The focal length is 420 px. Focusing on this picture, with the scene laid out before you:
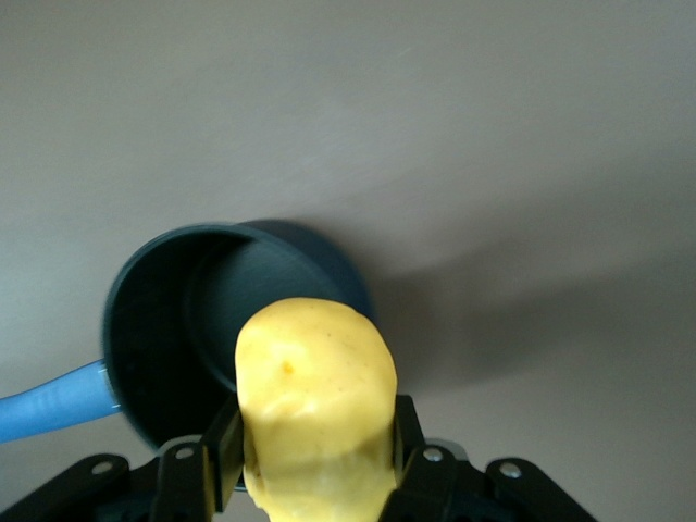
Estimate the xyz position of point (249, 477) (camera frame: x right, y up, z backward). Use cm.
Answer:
(-3.3, -7.1, -13.7)

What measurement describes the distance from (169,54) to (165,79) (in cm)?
1.8

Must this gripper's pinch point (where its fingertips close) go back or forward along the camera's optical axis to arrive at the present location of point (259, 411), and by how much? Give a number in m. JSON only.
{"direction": "back", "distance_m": 0.029}

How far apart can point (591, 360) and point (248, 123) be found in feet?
0.964

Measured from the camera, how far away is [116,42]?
1.036 feet

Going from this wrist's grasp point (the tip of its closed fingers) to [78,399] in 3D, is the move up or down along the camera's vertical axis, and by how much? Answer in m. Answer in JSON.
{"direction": "down", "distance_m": 0.030}

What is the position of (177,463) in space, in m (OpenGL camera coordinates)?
(-0.046, -0.053, -0.110)

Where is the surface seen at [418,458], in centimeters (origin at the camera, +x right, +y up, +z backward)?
(1.8, -5.3, -11.2)

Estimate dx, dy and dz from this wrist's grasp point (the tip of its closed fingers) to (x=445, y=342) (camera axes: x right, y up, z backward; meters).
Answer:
(0.080, 0.002, -0.142)

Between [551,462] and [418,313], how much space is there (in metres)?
0.147

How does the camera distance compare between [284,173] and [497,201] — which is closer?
[497,201]

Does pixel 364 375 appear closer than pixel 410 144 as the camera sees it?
Yes

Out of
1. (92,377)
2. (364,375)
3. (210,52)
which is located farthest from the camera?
(210,52)

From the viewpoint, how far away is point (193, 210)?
0.328 meters

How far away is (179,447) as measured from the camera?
116 mm

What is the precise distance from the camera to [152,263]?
25.7 centimetres

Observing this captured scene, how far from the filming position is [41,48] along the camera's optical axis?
329 mm

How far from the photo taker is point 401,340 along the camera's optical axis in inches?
12.31

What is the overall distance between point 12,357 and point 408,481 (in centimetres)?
44.3

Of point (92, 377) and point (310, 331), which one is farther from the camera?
point (92, 377)

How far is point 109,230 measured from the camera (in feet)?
1.135

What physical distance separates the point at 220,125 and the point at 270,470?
0.833 feet

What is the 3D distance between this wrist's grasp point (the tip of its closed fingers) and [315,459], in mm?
32

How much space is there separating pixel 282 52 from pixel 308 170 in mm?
83

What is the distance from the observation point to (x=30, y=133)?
34.5cm

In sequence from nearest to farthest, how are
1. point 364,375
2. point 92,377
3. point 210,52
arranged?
point 364,375, point 92,377, point 210,52

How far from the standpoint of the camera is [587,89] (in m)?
0.258
